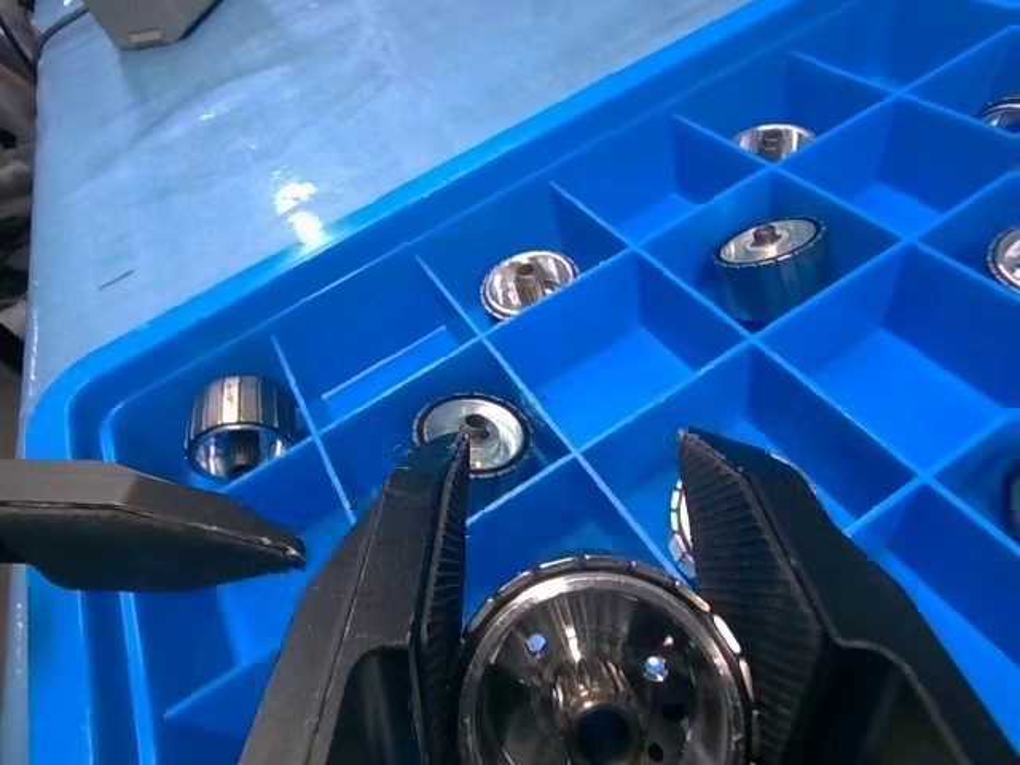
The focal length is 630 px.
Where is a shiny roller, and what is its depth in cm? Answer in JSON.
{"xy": [603, 668], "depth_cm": 7.4}
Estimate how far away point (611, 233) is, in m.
0.210
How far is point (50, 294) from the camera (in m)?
0.369
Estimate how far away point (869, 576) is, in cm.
6.5
